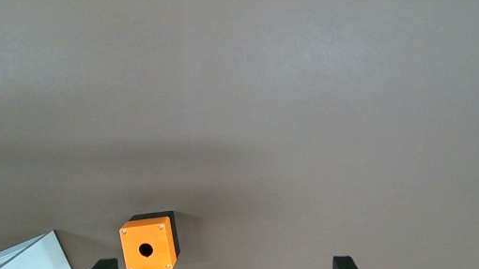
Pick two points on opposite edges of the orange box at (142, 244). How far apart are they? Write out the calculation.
Real span ~ 8.5 cm
Endpoints: (122, 248), (177, 239)
Span in pixels = sqrt((177 - 122)**2 + (248 - 239)**2) = 56 px
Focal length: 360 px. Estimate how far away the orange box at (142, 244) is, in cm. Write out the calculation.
Distance = focal length * real span / span in pixels = 360 * 8.5 / 56 = 54.6 cm
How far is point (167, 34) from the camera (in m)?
0.58
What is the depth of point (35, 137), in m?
0.61
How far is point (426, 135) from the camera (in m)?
0.59
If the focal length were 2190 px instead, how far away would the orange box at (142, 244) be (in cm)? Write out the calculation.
Distance = focal length * real span / span in pixels = 2190 * 8.5 / 56 = 332.4 cm
